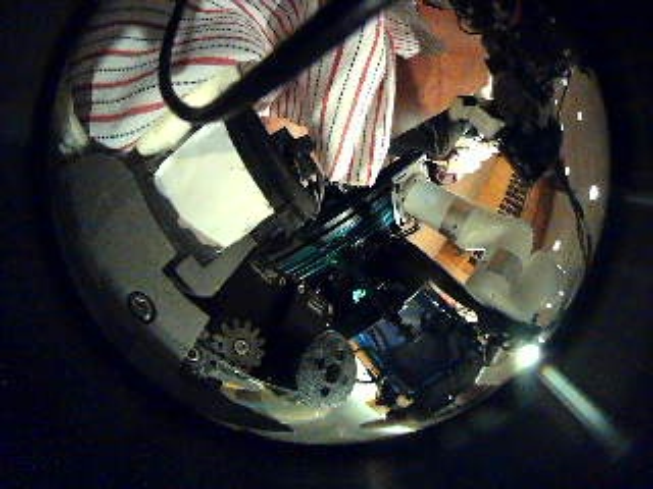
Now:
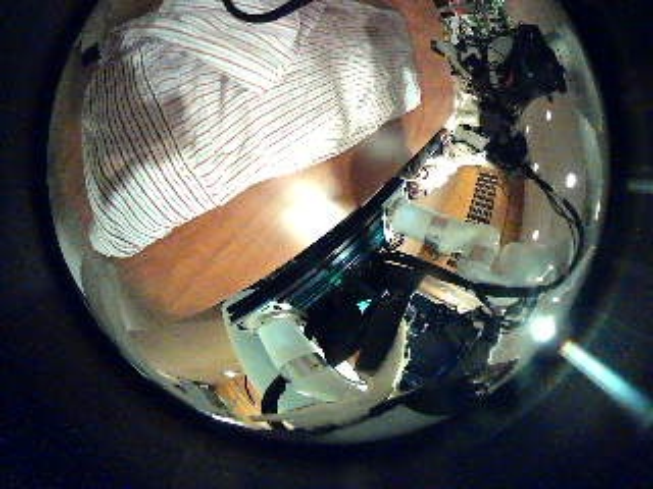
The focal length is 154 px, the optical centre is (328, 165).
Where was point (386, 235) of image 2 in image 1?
[397, 217]
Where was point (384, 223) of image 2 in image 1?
[394, 201]
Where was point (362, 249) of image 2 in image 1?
[364, 228]
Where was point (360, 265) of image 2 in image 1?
[363, 248]
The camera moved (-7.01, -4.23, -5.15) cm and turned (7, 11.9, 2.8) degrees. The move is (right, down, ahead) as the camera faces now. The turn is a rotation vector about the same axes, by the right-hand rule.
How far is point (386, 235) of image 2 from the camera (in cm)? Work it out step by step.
Match in image 1: (397, 217)
Lens distortion: too large to triangulate
Depth by eye ≈ 43.3 cm
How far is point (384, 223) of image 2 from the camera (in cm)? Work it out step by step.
Match in image 1: (394, 201)
Lens distortion: small
Corrected for the turn = (394, 201) rotated by (-7, -11.9, -2.8) degrees = (362, 216)
Shift in x = 362 − 384 = -22 px
Pixels from centre = 362 − 328 = 34 px
Depth = (focal length × move right − pixels from centre × move ahead) / shift = (154 × (-7.01) − 34 × (-5.15)) / (-22) = (-1079.54 − (-175.1)) / (-22) = -904.44 / (-22) = 41.1 cm
